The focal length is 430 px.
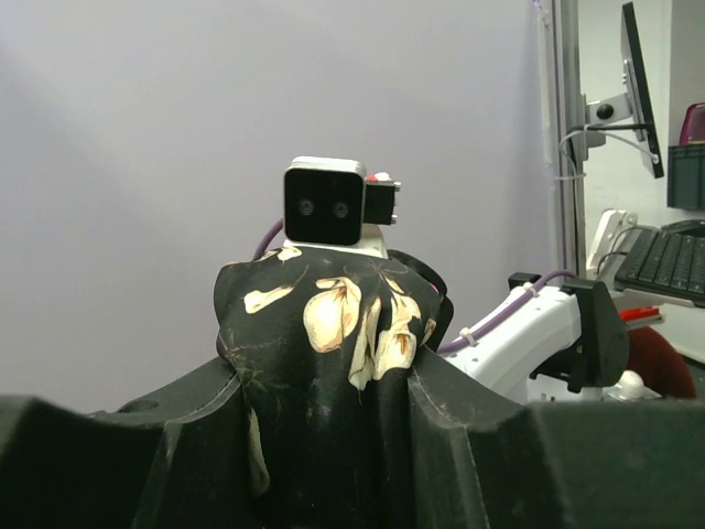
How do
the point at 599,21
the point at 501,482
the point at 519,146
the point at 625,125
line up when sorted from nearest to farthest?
the point at 501,482
the point at 625,125
the point at 519,146
the point at 599,21

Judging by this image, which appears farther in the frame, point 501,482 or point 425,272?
point 425,272

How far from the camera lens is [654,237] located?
2.540 feet

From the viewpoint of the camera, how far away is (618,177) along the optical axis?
269.0cm

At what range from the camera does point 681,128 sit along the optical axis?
2388mm

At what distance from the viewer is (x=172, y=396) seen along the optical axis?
80mm

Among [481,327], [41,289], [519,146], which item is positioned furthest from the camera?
[519,146]

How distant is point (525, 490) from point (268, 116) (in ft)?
2.08

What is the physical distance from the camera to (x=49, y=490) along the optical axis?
3.1 centimetres

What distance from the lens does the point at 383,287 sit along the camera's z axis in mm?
117

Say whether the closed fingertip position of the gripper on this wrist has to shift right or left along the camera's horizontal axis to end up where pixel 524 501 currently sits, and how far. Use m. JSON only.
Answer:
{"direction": "right", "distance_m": 0.018}

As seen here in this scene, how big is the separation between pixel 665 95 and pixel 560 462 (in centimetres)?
305.3

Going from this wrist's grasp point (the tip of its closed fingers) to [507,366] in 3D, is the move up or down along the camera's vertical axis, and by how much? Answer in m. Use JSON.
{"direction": "down", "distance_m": 0.062}

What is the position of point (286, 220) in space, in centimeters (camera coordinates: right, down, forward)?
(-3.6, -2.6, 22.7)

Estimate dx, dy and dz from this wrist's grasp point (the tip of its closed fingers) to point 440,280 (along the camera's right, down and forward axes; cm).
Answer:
(6.5, -1.1, 15.0)

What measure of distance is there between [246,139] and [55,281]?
1.107ft

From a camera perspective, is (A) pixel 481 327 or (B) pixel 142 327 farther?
(B) pixel 142 327

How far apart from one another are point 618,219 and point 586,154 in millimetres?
756

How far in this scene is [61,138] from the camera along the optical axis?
56.5 centimetres

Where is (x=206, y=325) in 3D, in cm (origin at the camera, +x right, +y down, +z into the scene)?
(-22.7, 8.5, 65.5)

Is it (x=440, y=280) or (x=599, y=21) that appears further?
(x=599, y=21)

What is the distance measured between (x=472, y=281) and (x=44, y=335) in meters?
0.65

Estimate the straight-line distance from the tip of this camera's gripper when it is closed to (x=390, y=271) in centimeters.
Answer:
3.5

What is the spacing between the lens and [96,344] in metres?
0.63

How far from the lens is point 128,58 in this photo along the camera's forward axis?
55.7 cm

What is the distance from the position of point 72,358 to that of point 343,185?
0.61 m

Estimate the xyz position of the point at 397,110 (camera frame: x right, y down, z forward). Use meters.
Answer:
(0.061, -0.234, 0.634)
